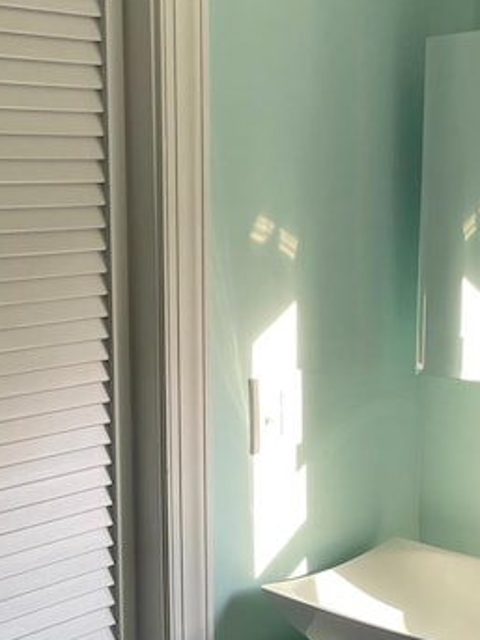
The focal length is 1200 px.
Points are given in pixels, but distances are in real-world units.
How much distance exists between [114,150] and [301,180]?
350 millimetres

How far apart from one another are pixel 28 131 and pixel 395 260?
77cm

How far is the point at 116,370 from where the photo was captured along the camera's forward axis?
165cm

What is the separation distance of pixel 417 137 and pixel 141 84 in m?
0.63

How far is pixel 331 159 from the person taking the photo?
1.92 metres

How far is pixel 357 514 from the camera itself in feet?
6.69

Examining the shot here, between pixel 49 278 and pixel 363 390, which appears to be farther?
pixel 363 390

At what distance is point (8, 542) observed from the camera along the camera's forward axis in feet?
4.96

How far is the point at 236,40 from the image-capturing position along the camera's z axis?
5.75 ft

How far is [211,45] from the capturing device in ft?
5.62

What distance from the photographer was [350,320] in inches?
78.2

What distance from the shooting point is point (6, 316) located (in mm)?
1502

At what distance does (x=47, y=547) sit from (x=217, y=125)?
64 cm

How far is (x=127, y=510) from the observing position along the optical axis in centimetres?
169

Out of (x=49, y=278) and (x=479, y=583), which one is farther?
(x=479, y=583)

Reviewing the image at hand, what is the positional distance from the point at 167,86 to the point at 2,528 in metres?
0.62

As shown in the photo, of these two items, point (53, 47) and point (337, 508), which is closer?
point (53, 47)

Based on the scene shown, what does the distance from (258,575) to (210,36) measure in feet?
2.63

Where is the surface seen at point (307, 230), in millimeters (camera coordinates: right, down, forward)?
(101, -135, 1887)

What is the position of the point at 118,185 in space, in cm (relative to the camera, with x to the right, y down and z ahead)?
(-17, -18, 165)

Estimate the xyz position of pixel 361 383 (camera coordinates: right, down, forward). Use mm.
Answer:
(200, 108, 2022)
